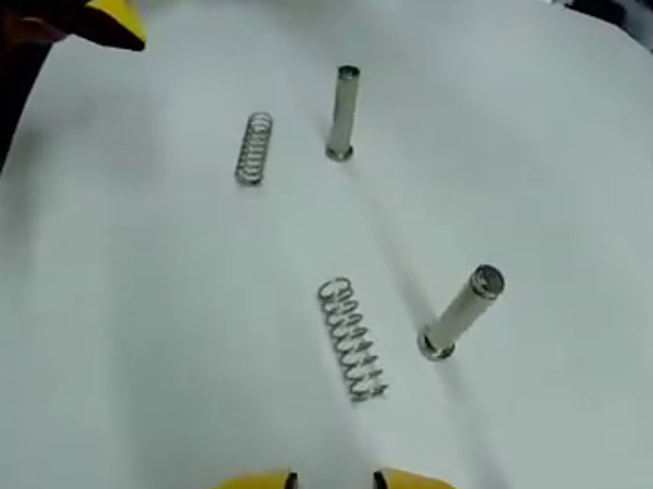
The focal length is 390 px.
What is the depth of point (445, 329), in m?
0.142
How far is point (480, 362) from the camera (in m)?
0.162
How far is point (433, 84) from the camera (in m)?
0.268
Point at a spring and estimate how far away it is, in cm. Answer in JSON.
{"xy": [365, 384], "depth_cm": 15.5}
